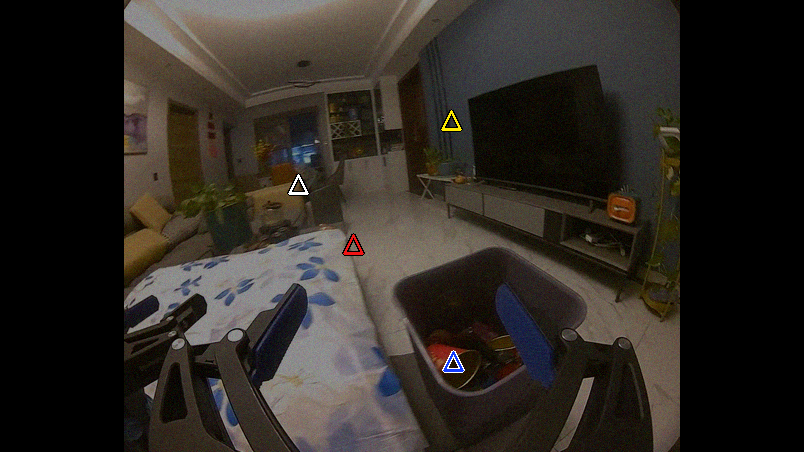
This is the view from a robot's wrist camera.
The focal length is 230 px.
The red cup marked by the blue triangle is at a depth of 0.30 m.
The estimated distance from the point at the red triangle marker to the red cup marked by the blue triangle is 1.90 m.
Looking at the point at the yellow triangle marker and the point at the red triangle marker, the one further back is the point at the yellow triangle marker.
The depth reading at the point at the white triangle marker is 2.16 m.
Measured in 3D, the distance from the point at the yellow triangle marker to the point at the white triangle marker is 1.99 m.
